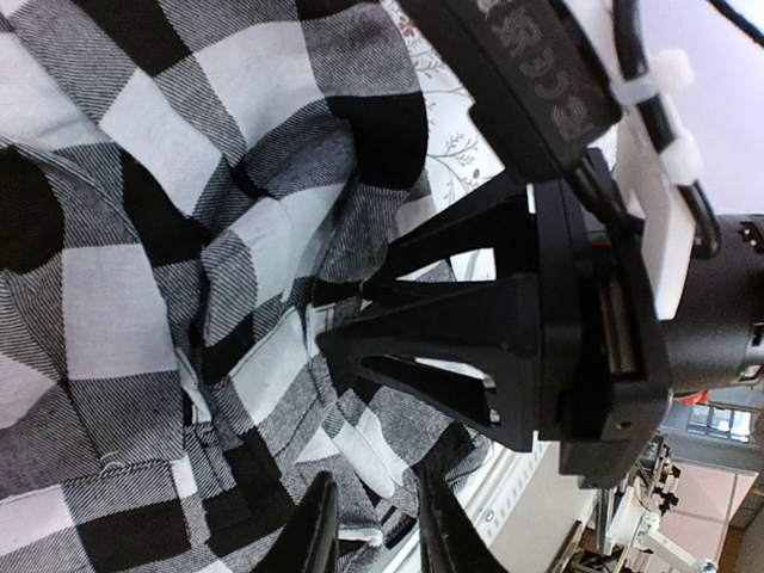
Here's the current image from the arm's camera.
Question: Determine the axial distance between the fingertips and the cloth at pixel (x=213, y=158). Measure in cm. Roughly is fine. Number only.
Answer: 5

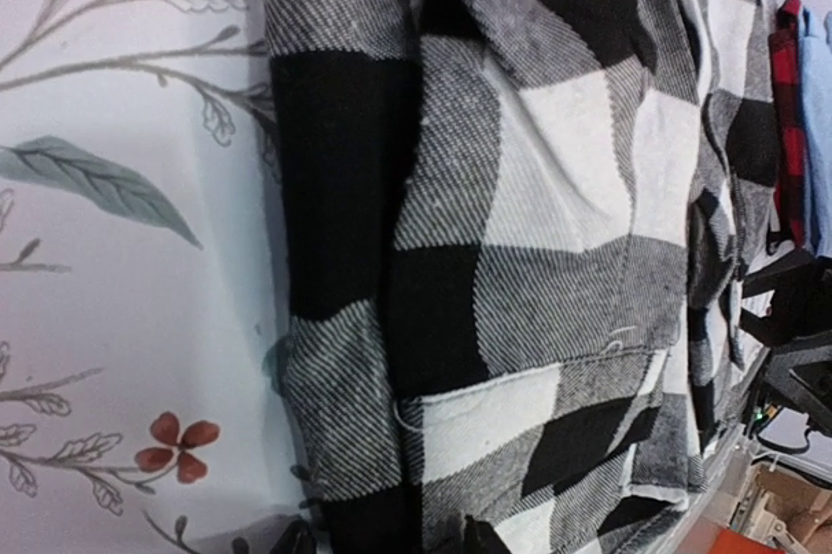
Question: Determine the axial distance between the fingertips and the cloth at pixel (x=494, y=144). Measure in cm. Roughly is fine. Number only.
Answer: 1

